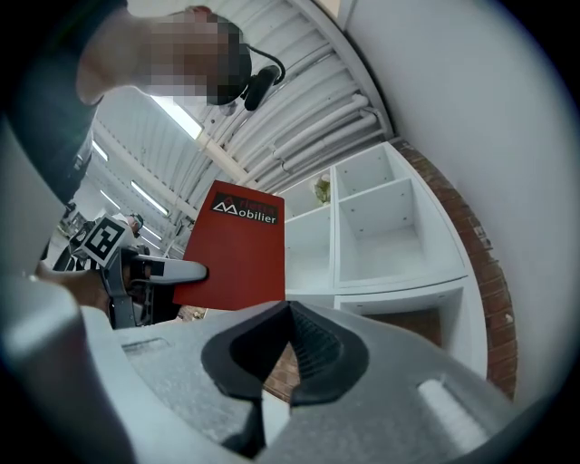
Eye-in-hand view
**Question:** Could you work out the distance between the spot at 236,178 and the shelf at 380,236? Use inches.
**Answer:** Around 77.2 inches.

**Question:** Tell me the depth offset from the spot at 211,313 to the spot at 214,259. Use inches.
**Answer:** -17.9 inches, approximately.

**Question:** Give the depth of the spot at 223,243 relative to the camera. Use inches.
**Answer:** Looks like 8.5 inches.

